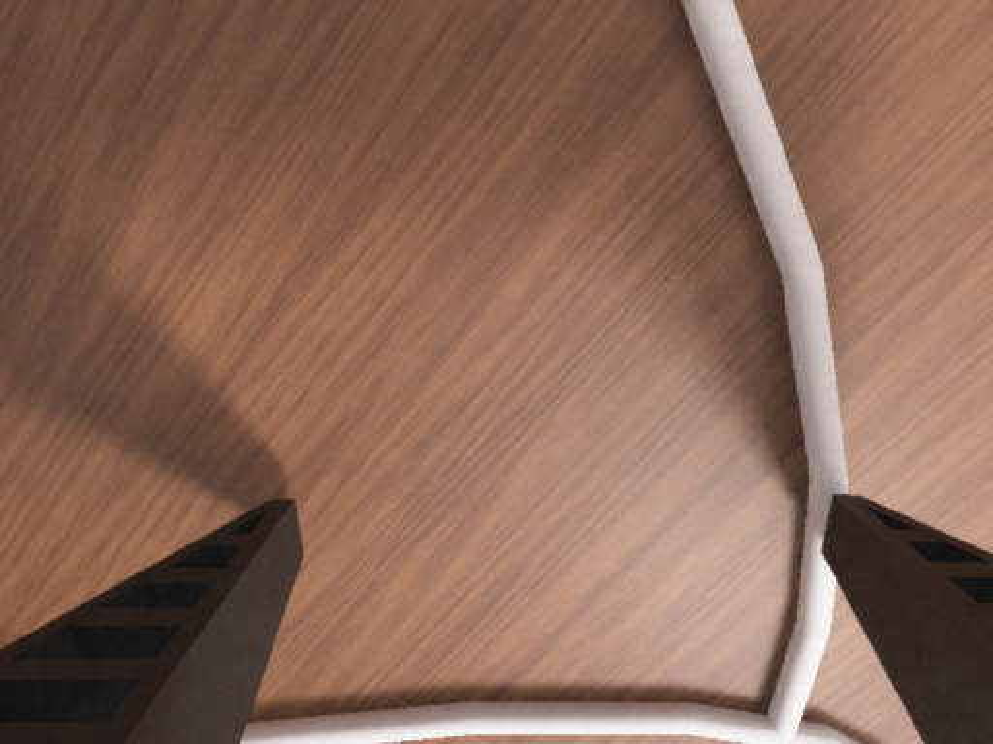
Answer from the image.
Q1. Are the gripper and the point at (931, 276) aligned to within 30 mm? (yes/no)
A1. No.

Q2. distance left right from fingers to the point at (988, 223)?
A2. Right 7 cm.

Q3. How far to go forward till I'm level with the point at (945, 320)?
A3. 1 cm.

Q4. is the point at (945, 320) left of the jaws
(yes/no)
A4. No.

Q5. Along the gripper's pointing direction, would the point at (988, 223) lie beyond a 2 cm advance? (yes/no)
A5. No.

